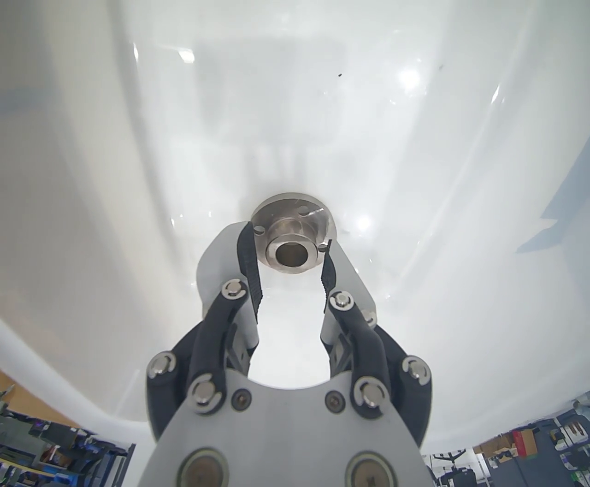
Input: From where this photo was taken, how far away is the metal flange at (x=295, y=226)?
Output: About 5.1 inches from the camera.
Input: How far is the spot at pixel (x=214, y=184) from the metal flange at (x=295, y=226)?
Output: I get 2.1 inches.
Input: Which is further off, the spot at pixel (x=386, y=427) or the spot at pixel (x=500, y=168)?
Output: The spot at pixel (x=500, y=168) is further.
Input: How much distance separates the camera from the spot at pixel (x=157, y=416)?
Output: About 2.3 inches.
